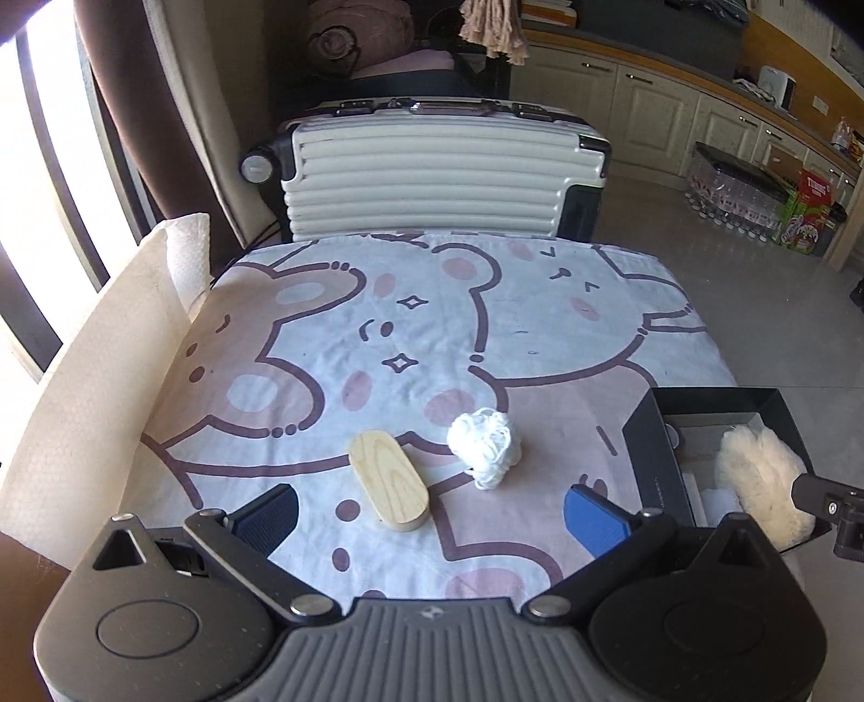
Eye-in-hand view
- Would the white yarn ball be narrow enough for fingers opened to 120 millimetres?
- Yes
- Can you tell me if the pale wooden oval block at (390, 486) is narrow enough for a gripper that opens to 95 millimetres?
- Yes
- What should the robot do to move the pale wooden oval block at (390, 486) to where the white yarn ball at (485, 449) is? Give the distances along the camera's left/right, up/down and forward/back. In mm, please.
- Right 76 millimetres; up 31 millimetres; forward 0 millimetres
